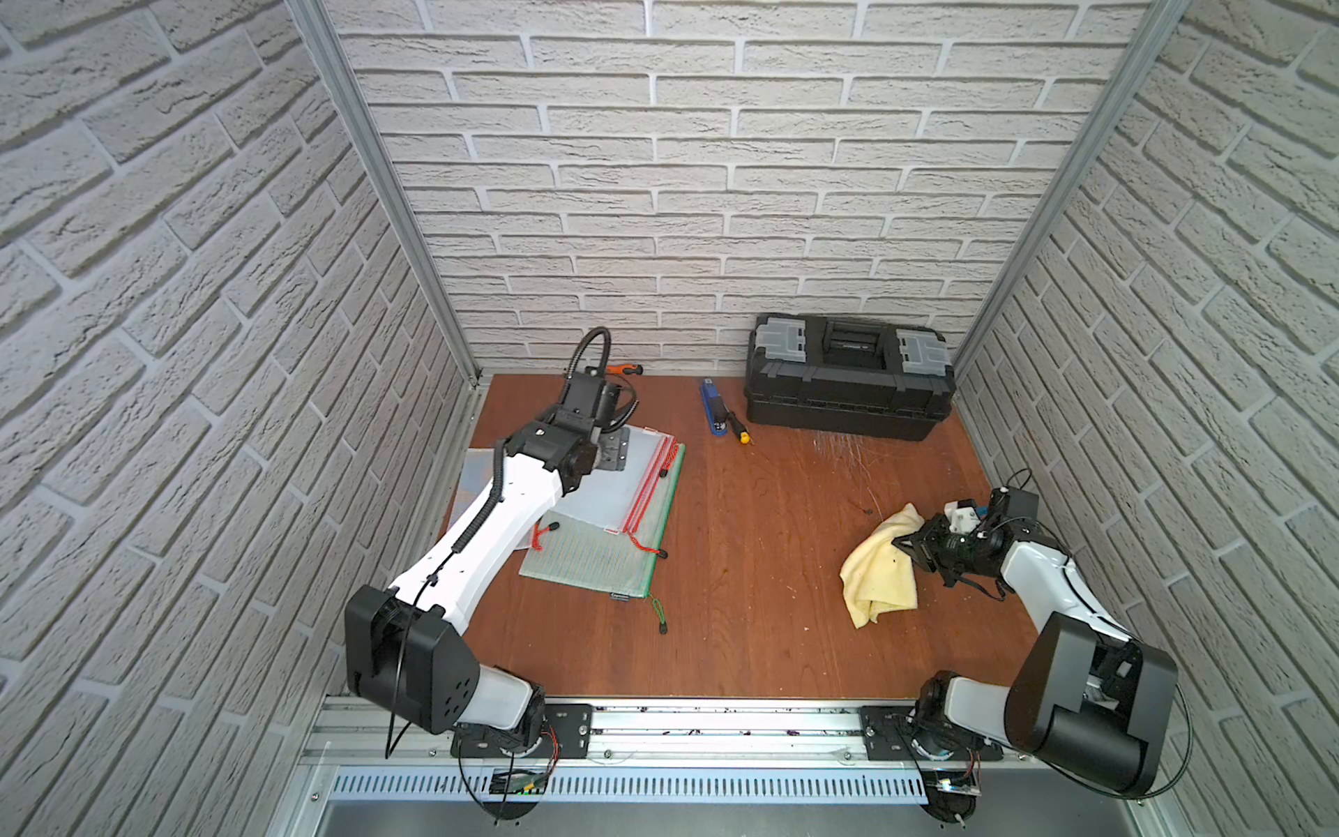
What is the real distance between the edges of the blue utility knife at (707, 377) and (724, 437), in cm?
14.4
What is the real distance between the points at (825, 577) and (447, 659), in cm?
67.6
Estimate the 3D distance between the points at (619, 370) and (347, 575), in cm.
67.9
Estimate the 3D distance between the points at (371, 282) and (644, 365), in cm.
58.3
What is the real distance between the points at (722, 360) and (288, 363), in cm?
84.8
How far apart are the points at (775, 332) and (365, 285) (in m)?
0.764
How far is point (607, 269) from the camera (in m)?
1.057
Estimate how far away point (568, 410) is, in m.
0.620
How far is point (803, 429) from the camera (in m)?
1.121
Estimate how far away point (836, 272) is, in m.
1.062
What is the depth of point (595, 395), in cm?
61.6
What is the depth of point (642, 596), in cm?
88.4
